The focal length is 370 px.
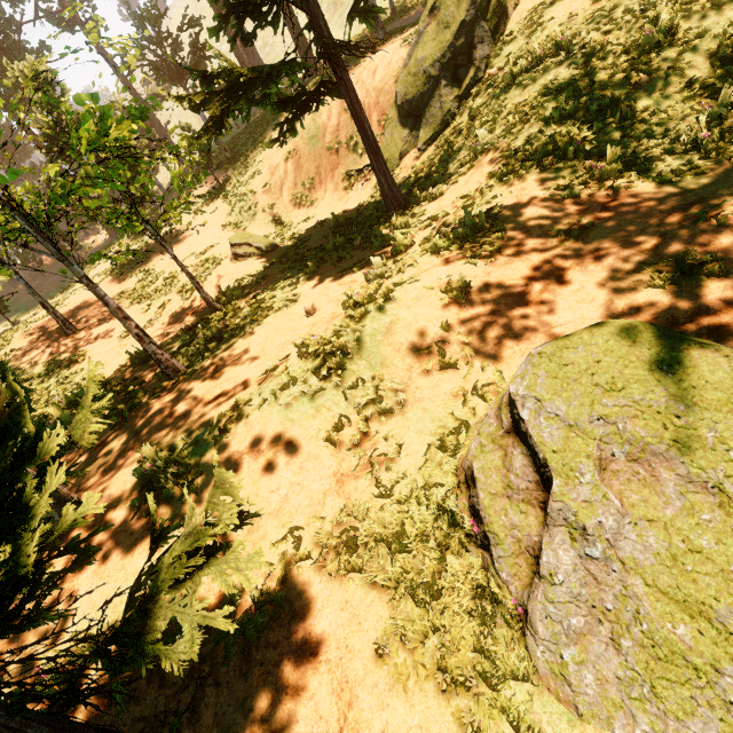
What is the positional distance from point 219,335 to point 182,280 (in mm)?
7470

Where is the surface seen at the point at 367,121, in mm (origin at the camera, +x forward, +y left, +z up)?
(10609, -17, 7078)

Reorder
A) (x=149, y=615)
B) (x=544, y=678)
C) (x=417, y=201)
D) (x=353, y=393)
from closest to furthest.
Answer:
(x=149, y=615), (x=544, y=678), (x=353, y=393), (x=417, y=201)

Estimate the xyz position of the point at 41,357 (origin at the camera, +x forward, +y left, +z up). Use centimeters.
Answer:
(1457, 1291, 34)

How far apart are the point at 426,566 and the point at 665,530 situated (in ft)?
6.52

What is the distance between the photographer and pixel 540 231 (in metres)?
6.89

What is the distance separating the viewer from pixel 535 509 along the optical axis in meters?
3.17

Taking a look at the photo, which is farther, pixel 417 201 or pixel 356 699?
pixel 417 201

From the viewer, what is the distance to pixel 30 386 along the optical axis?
13008 millimetres

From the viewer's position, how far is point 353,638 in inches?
136

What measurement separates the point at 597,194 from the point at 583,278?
9.00ft

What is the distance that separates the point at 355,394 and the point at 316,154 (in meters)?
16.0

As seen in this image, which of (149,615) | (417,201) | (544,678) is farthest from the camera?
(417,201)

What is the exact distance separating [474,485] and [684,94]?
9923 millimetres

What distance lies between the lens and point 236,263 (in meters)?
14.0

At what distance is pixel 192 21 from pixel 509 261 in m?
33.3

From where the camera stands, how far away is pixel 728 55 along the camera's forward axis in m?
7.65

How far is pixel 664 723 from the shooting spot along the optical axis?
2299 millimetres

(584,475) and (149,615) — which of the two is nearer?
(149,615)

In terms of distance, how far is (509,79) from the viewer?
1049 centimetres

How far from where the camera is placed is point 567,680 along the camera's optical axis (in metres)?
2.60

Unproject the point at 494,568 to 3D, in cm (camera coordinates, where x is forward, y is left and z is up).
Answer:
(326, -114, -180)
